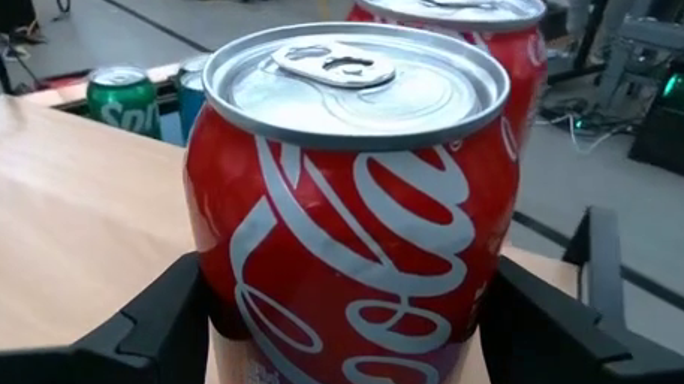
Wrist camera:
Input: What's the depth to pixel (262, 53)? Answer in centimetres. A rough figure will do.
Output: It's about 9cm away.
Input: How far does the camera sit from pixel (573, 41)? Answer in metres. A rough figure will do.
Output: About 3.31m.
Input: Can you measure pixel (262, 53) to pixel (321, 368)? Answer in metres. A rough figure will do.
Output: roughly 0.06m
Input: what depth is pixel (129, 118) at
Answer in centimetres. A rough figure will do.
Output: About 45cm.
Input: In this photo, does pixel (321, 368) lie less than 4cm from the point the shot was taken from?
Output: no
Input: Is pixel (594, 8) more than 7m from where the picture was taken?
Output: no
